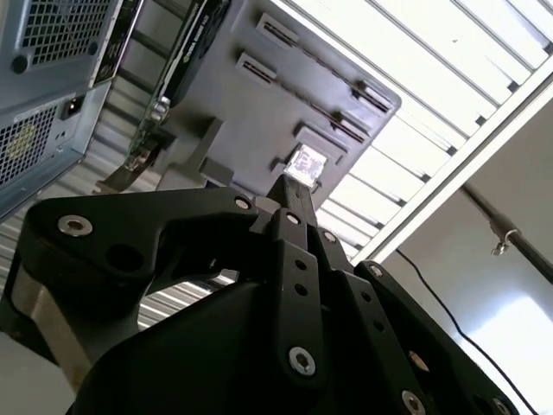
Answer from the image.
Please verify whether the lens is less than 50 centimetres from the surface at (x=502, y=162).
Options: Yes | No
No
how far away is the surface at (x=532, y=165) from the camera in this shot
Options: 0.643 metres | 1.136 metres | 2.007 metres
0.643 metres
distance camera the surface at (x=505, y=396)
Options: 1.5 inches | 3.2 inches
3.2 inches
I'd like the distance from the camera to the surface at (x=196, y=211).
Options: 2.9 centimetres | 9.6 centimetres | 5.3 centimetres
9.6 centimetres
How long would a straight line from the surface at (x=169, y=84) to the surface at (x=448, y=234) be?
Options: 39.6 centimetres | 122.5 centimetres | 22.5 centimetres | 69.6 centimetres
69.6 centimetres
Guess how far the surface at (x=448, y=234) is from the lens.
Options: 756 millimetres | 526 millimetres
756 millimetres
